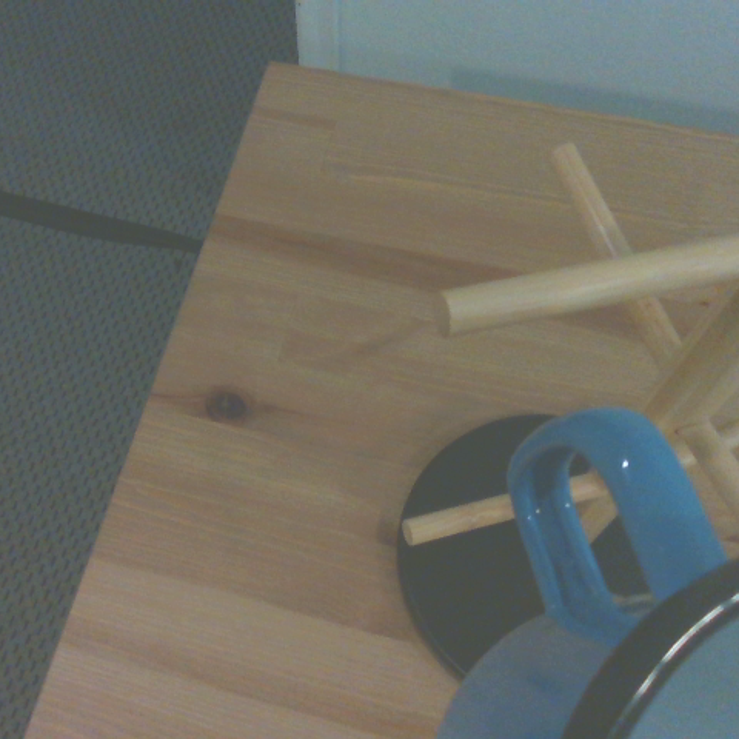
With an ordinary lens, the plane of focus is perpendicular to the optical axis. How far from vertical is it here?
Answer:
63°
